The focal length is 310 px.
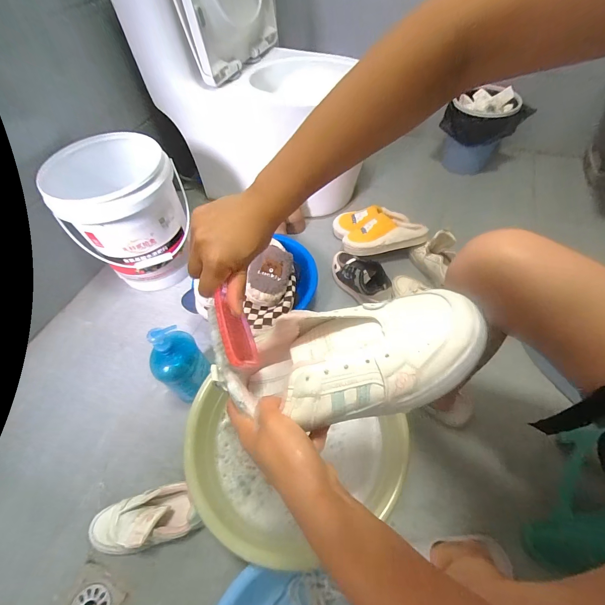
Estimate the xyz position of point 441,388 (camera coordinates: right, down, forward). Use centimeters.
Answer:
(11.8, 7.4, 26.5)

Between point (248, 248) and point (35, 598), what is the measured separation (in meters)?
0.773

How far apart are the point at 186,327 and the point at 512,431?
846 millimetres

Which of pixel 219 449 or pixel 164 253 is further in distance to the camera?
pixel 164 253

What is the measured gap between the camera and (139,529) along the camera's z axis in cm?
54.8

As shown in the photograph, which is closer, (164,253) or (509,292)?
(509,292)

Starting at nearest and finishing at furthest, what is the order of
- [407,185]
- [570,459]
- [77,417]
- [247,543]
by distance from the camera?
[247,543]
[570,459]
[77,417]
[407,185]

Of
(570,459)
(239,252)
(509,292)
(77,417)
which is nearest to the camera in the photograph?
(239,252)

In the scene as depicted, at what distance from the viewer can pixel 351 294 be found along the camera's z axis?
2.999ft

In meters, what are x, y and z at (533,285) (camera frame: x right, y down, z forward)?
(0.295, -0.021, 0.397)

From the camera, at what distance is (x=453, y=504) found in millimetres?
616

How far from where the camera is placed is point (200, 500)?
51.3 centimetres

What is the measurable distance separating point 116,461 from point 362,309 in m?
0.708

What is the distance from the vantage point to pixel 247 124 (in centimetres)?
98.4

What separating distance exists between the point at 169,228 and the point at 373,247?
22.81 inches

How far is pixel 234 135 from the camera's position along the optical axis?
1022mm

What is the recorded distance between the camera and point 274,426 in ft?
0.839

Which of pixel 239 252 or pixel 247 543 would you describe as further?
pixel 247 543

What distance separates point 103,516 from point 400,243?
0.952 metres

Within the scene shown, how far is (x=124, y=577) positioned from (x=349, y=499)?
63.6 centimetres

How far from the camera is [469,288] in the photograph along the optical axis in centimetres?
42.0

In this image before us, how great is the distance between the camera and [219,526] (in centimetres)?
49.5

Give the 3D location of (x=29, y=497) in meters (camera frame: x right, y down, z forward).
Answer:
(-0.565, 0.404, 0.645)
